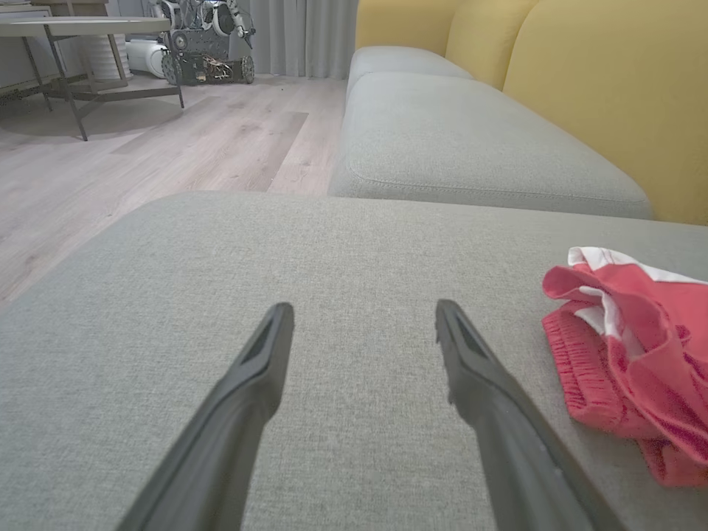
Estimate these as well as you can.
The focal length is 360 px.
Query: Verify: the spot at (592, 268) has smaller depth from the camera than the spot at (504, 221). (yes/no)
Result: yes
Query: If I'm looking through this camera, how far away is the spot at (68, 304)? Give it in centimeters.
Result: 26.5 cm
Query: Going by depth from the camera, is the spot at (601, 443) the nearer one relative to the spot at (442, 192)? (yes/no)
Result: yes
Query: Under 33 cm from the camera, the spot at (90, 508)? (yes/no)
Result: yes
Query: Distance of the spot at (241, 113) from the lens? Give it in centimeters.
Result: 217.9 cm
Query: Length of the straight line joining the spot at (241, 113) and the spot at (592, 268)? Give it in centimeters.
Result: 230.5 cm
